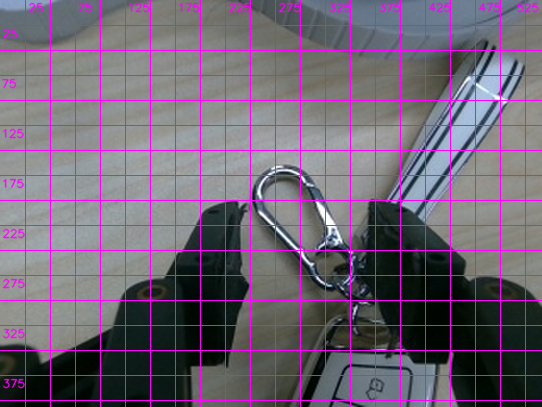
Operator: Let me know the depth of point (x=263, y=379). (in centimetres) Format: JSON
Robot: {"result_cm": 11.7}
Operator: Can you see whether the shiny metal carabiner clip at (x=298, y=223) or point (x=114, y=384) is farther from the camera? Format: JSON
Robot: {"result": "shiny metal carabiner clip at (x=298, y=223)"}
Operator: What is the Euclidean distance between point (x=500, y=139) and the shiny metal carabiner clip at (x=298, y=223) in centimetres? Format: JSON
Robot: {"result_cm": 8.4}
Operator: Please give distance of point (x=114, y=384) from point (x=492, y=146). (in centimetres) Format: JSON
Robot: {"result_cm": 14.4}
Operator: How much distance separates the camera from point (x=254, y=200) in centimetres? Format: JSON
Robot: {"result_cm": 12.4}
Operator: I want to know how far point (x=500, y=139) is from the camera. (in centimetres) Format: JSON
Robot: {"result_cm": 13.8}
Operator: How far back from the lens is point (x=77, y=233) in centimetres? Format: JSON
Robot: {"result_cm": 11.9}
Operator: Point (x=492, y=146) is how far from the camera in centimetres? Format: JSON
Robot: {"result_cm": 13.7}
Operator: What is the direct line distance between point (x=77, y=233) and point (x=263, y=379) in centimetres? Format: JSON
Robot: {"result_cm": 7.6}
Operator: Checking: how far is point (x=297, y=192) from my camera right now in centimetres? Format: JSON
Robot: {"result_cm": 12.8}
